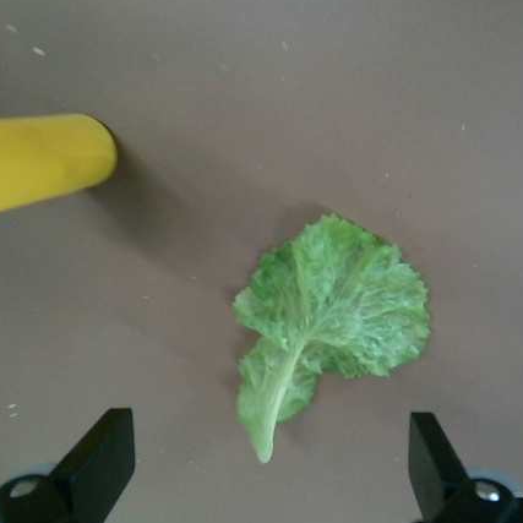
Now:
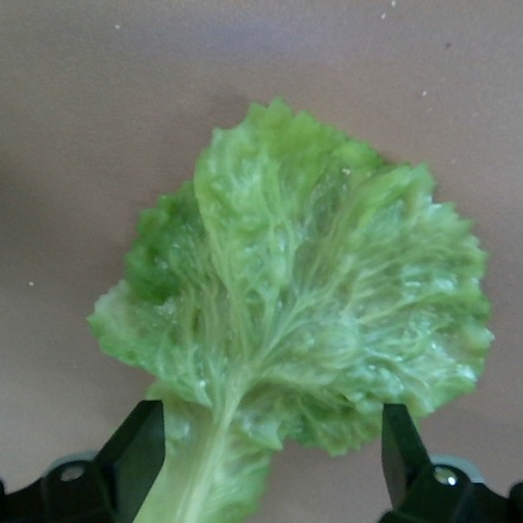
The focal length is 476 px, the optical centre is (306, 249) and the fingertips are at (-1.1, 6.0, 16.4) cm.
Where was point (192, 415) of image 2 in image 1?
[278, 355]
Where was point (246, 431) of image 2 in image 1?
[305, 364]
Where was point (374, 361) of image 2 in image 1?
[368, 338]
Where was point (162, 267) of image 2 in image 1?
[269, 282]
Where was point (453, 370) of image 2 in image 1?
[408, 347]
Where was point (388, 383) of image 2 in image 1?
[374, 349]
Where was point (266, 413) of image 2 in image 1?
[314, 355]
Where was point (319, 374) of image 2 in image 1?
[341, 340]
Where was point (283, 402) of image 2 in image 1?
[323, 351]
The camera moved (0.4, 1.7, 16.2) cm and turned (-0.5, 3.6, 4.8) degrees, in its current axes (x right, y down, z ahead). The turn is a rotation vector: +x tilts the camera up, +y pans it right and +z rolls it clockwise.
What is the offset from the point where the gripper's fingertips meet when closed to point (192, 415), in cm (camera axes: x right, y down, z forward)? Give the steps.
In image 1: (278, 355)
Lens distortion: small
With the camera's turn undone = (278, 355) rotated by (0.5, -3.6, -4.8) degrees = (257, 354)
Shift in x = 257 - 192 = 65 px
Pixels from centre = 257 - 306 = -49 px
Depth = (focal length * move right - pixels from centre * move ahead) / shift = (476 * 0.4 - (-49) * 16.2) / 65 = (190.4 - (-793.8)) / 65 = 984.2 / 65 = 15.1 cm
Right of the camera = (x - centre x) * depth / focal length = (192 - 306) * 15.1 / 476 = -3.6 cm
Down from the camera = (y - centre y) * depth / focal length = (415 - 249) * 15.1 / 476 = 5.3 cm
Offset = (right, down, depth) - fingertips = (-3.6, 5.3, 15.1) - (-1.1, 6.0, 16.4) = (-2.5, -0.7, -1.3) cm
Is that point where the fingertips would close? maybe
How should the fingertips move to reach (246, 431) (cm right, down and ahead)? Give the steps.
In image 1: (305, 364)
Lens distortion: small
With the camera's turn undone = (305, 364) rotated by (0.5, -3.6, -4.8) degrees = (285, 361)
Shift in y = 361 - 431 = -70 px
Pixels from centre = 361 - 249 = 112 px
Depth = (focal length * move down - pixels from centre * move ahead) / shift = (476 * 1.7 - 112 * 16.2) / (-70) = (809.2 - 1814.4) / (-70) = -1005.2 / (-70) = 14.4 cm
Right of the camera = (x - centre x) * depth / focal length = (246 - 306) * 14.4 / 476 = -1.8 cm
Down from the camera = (y - centre y) * depth / focal length = (431 - 249) * 14.4 / 476 = 5.5 cm
Offset = (right, down, depth) - fingertips = (-1.8, 5.5, 14.4) - (-1.1, 6.0, 16.4) = (-0.7, -0.5, -2.0) cm
Is that point where the fingertips would close? yes
